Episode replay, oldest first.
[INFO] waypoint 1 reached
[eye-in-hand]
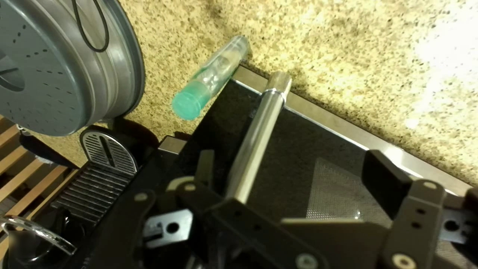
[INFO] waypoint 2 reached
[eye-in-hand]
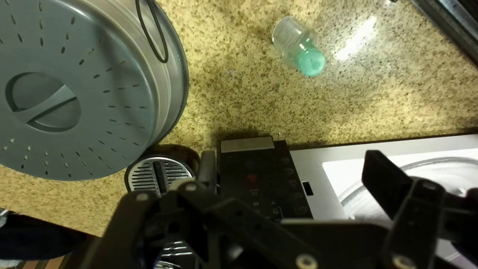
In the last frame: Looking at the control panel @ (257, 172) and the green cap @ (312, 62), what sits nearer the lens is the green cap.
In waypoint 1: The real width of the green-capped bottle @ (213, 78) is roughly 24 millimeters.
